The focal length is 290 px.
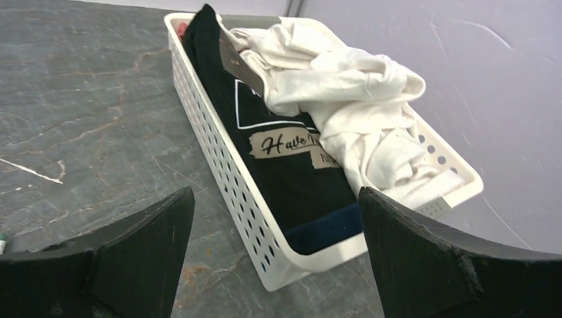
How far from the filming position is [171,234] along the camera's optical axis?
4.51 inches

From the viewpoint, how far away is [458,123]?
1.022 feet

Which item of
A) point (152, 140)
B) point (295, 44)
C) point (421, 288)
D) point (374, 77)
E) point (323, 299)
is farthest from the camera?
point (152, 140)

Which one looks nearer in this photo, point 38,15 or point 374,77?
point 374,77

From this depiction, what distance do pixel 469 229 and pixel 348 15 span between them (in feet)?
1.107

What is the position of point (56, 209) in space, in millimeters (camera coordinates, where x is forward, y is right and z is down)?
(223, -175, 38)

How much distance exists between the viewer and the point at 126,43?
0.382 metres

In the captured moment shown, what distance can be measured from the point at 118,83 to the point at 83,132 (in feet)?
0.274

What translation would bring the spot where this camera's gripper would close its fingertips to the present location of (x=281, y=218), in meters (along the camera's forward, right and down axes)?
(0.043, 0.003, 0.022)

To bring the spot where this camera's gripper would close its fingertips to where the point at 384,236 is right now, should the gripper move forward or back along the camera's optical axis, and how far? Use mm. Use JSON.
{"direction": "back", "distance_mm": 38}

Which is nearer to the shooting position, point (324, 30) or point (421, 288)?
point (421, 288)

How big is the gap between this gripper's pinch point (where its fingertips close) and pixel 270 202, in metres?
0.043

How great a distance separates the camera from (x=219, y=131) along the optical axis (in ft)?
0.691

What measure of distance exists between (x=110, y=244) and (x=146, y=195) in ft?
0.618

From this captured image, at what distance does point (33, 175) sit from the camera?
0.235 m

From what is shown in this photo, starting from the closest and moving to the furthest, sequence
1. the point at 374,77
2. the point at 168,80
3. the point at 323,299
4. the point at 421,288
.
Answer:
the point at 421,288, the point at 374,77, the point at 323,299, the point at 168,80

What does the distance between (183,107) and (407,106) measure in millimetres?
243

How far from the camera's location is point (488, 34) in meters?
0.274

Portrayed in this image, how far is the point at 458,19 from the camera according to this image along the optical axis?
0.973 ft

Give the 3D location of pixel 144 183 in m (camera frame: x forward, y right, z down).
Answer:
(0.257, -0.122, 0.021)

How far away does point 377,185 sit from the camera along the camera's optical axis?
0.756 feet

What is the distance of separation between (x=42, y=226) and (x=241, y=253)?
150 millimetres

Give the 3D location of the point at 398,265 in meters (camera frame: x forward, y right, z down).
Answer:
(0.099, 0.041, 0.037)

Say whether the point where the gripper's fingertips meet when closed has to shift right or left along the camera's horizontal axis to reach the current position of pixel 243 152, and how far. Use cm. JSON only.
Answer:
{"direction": "left", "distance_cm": 2.5}

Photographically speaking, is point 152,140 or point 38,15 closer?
point 152,140

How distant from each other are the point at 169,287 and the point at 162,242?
22 millimetres

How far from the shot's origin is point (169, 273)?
11.4cm
